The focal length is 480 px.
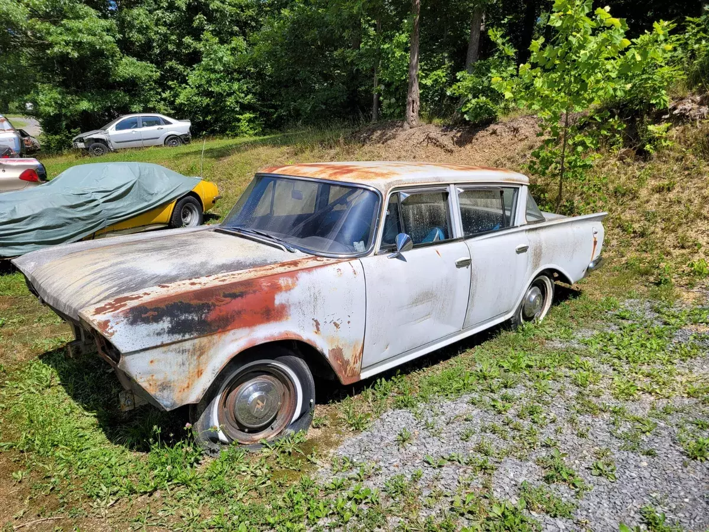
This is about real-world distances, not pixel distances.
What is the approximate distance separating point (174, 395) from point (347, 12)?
11.2m

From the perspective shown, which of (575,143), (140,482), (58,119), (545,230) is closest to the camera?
(140,482)

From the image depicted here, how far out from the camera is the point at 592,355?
4.34 metres

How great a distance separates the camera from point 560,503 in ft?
8.64

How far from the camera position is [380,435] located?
3.23 m

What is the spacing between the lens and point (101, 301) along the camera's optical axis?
2.69 metres

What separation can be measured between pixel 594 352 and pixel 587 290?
6.19ft

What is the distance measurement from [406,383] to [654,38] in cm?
506

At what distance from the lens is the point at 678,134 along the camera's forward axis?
7.95 m

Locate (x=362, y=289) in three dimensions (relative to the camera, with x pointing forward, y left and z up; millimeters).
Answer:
(3230, -54, -162)

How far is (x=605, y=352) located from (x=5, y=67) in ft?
75.3

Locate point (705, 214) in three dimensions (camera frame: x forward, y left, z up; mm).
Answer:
(6738, -4948, 720)

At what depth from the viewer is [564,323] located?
16.6 ft

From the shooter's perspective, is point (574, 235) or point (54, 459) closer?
point (54, 459)

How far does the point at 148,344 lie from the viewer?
248 cm

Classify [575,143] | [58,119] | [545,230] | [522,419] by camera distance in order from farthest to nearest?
[58,119] > [575,143] > [545,230] > [522,419]

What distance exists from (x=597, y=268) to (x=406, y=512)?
4019 mm

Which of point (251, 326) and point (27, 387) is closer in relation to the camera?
point (251, 326)

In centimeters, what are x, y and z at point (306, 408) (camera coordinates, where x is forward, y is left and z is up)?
(324, 32, -96)

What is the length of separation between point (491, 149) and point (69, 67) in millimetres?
18232

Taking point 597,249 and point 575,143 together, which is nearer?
point 597,249

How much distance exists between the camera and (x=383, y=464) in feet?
9.68

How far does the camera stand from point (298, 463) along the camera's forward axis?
292cm
